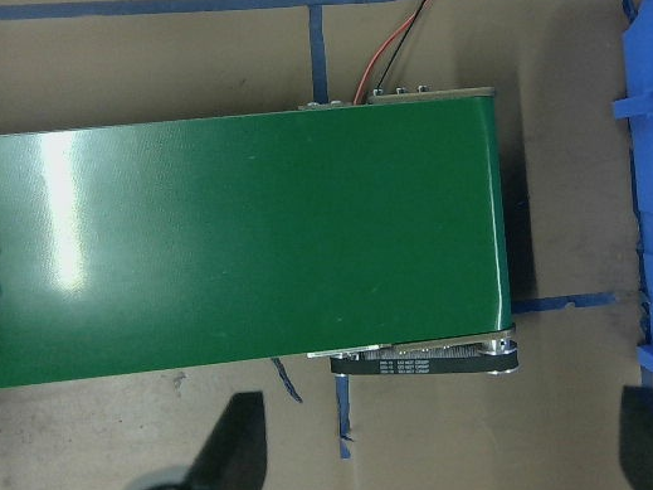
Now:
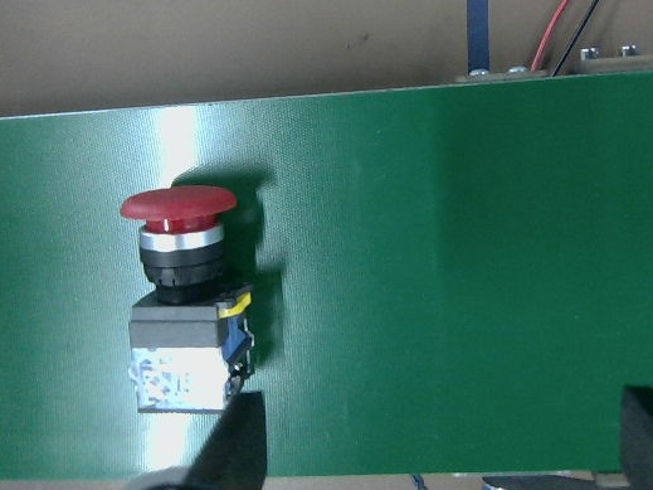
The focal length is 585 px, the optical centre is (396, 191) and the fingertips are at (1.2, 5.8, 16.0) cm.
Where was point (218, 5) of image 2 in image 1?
[135, 59]
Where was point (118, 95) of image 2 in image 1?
[58, 120]
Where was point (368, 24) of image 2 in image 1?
[245, 72]
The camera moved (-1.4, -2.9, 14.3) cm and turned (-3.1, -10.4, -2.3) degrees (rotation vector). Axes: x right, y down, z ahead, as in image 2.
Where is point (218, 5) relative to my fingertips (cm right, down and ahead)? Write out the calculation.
Match in image 1: (135, 59)
Lens distortion: small
Without the rotation = (135, 59) rotated by (3.1, 10.4, 2.3) degrees = (257, 26)
Parallax in x = 257 - 218 = 39 px
Pixels from centre = 257 - 396 = -139 px
Depth = (focal length * move right - pixels from centre * move ahead) / parallax = (585 * (-1.4) - (-139) * 14.3) / 39 = (-819 - (-1987.7)) / 39 = 1168.7 / 39 = 30.0 cm
Right of the camera = (x - centre x) * depth / focal length = (218 - 396) * 30.0 / 585 = -9.1 cm
Down from the camera = (y - centre y) * depth / focal length = (5 - 191) * 30.0 / 585 = -9.5 cm
Offset = (right, down, depth) - fingertips = (-9.1, -9.5, 30.0) - (1.2, 5.8, 16.0) = (-10.3, -15.3, 14.0) cm
Between the fingers? no
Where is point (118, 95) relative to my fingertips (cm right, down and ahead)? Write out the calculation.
Match in image 1: (58, 120)
Lens distortion: small
Without the rotation = (58, 120) rotated by (3.1, 10.4, 2.3) degrees = (189, 84)
Parallax in x = 189 - 118 = 71 px
Pixels from centre = 189 - 396 = -207 px
Depth = (focal length * move right - pixels from centre * move ahead) / parallax = (585 * (-1.4) - (-207) * 14.3) / 71 = (-819 - (-2960.1)) / 71 = 2141.1 / 71 = 30.2 cm
Right of the camera = (x - centre x) * depth / focal length = (118 - 396) * 30.2 / 585 = -14.4 cm
Down from the camera = (y - centre y) * depth / focal length = (95 - 191) * 30.2 / 585 = -5.0 cm
Offset = (right, down, depth) - fingertips = (-14.4, -5.0, 30.2) - (1.2, 5.8, 16.0) = (-15.6, -10.8, 14.2) cm
Between the fingers? no
